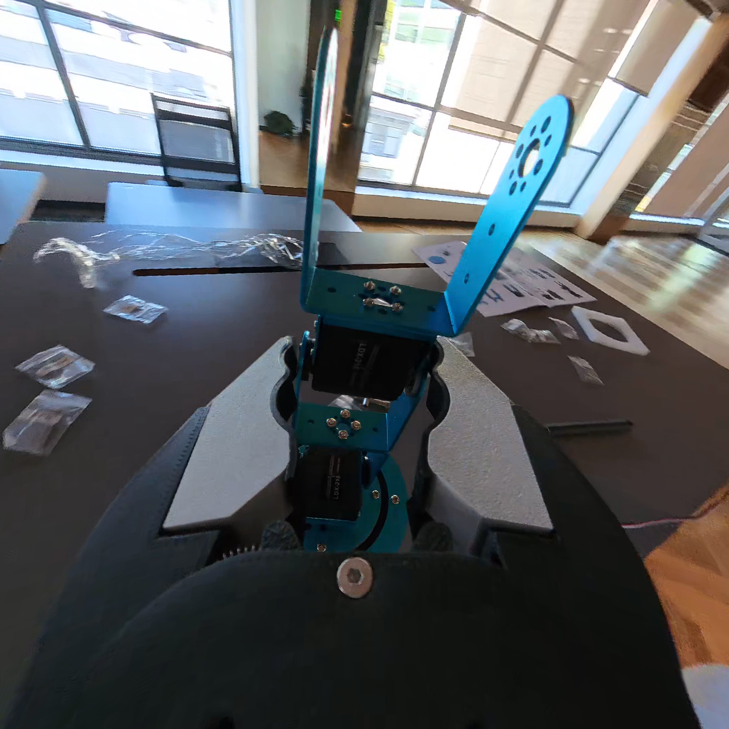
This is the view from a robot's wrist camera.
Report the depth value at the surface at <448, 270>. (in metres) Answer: approx. 0.714 metres
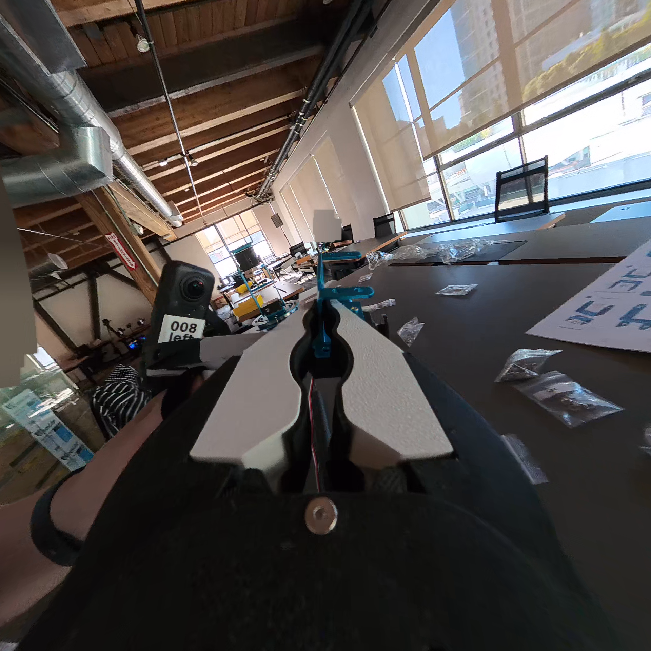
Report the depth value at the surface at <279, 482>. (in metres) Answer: approx. 0.246 metres
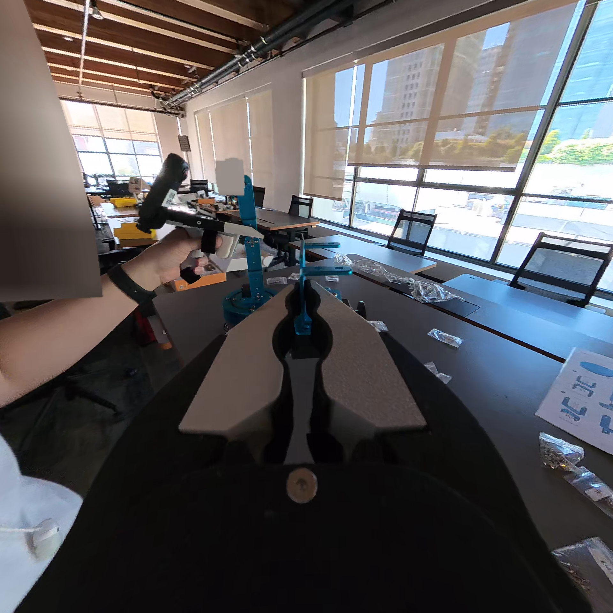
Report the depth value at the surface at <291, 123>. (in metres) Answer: approx. 4.981 metres
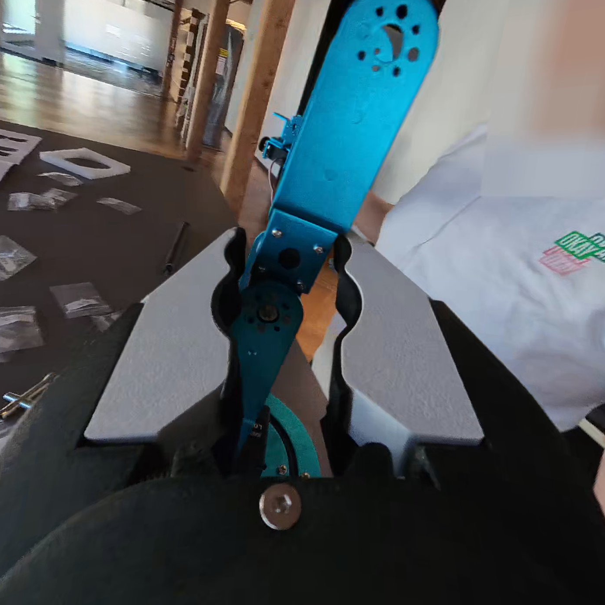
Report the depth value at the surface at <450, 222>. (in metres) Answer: approx. 0.387 metres
